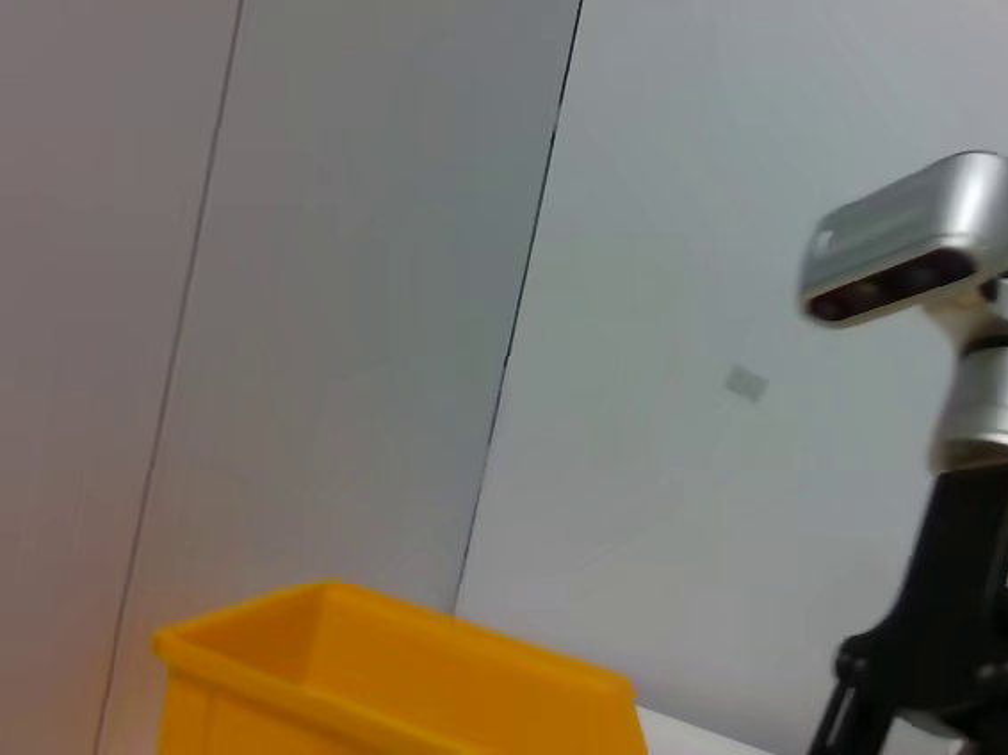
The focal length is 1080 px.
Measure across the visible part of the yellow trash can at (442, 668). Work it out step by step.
Real span ≈ 20.6 cm
Edges: (170, 668), (599, 668)
Span in the image = 599 - 170 = 429 px
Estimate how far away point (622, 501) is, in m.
0.87
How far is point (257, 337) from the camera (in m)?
0.58
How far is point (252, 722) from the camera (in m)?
0.47
